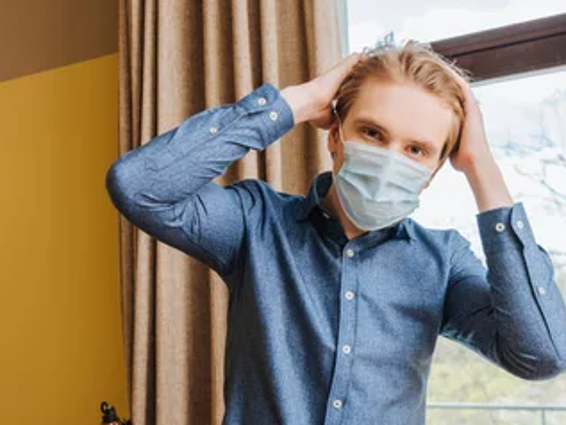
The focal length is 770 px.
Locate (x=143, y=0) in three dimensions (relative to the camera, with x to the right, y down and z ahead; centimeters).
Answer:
(-37, -56, 206)

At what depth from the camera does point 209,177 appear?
109cm

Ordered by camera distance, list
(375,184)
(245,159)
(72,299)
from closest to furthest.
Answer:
(375,184), (245,159), (72,299)

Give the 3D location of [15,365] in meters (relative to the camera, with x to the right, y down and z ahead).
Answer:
(-0.81, 0.47, 2.35)

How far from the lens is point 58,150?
2.35 meters

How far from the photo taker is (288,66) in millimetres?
1861

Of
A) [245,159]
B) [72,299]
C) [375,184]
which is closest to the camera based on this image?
[375,184]

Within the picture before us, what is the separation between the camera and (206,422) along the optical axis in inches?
72.8

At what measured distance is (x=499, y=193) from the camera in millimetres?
1096

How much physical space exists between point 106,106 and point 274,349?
1.39 meters

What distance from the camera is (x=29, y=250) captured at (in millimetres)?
2379

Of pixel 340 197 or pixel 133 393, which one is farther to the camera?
pixel 133 393

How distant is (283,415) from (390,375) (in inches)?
6.2

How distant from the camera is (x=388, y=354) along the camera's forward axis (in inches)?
41.9

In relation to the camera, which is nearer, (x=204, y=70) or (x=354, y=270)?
(x=354, y=270)

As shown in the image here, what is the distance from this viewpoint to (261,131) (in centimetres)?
111

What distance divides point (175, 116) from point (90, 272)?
58 centimetres

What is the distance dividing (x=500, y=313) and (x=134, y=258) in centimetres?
115

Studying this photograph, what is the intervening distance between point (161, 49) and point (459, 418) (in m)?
1.17

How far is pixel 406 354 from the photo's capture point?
1.07 m

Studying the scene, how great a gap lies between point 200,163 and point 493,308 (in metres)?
0.45

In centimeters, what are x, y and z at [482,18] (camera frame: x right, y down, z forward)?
(47, -46, 183)

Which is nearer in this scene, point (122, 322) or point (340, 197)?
point (340, 197)
